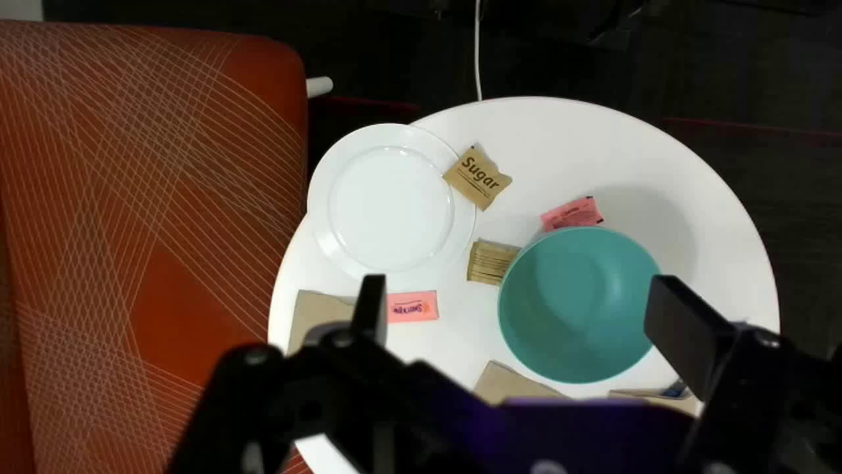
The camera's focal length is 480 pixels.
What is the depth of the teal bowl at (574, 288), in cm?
51.4
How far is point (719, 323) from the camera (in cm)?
12.7
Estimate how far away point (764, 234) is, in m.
1.30
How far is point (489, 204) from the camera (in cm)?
53.3
